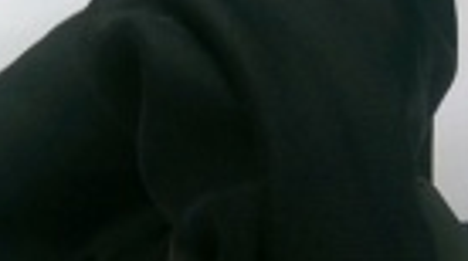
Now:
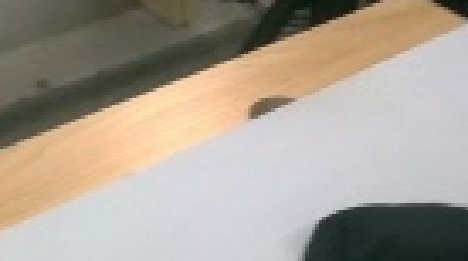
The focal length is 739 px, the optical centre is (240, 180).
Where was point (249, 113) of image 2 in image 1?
out of view
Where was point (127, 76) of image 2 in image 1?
out of view
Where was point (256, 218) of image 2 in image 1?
out of view
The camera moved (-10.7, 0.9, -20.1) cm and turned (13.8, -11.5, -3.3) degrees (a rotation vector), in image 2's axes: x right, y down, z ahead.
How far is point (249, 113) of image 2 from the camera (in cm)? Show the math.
Match in image 1: out of view, so can't triangulate
Depth: about 57.1 cm
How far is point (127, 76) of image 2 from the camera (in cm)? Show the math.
Match in image 1: out of view, so can't triangulate
Depth: about 172.3 cm
